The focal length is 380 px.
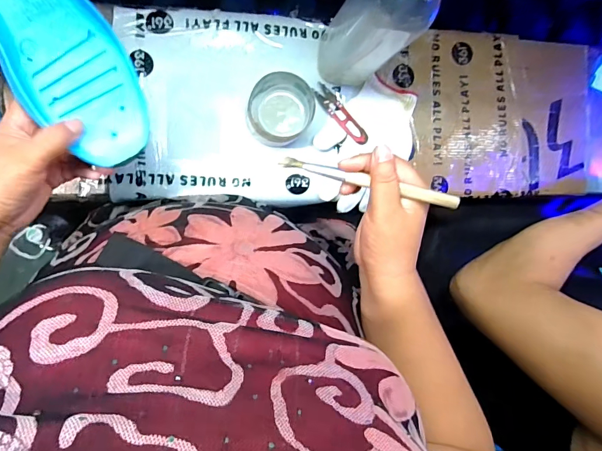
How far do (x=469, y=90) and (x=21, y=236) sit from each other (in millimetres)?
890

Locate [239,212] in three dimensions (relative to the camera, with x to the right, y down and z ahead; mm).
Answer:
(-62, -13, 382)

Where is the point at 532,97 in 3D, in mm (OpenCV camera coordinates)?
(363, -201, 619)

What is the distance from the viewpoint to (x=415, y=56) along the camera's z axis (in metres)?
0.571

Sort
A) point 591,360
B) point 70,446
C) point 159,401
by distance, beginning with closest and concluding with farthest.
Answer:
1. point 70,446
2. point 159,401
3. point 591,360

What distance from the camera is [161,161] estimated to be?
488mm

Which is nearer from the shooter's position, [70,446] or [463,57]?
[70,446]

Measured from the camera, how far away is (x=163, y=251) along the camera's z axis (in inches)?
12.57

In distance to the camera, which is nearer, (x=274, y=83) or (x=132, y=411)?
(x=132, y=411)

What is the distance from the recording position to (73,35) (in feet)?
1.034

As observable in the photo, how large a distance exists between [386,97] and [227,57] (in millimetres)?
225

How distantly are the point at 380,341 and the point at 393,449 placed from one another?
0.472ft

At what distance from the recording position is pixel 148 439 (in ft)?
0.543

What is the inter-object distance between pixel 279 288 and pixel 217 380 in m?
0.131

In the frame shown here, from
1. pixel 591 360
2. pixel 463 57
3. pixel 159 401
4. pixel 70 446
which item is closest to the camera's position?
pixel 70 446

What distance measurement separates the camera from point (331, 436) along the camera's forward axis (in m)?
0.204

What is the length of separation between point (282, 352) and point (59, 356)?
12.0 centimetres

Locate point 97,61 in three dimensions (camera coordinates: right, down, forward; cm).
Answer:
(-17.9, -14.5, 32.8)

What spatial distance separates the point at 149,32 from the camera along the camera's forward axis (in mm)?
479

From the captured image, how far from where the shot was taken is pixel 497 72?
60.1cm

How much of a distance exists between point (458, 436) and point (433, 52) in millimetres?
504

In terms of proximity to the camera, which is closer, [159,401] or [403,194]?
[159,401]

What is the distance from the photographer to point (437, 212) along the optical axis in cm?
77.2
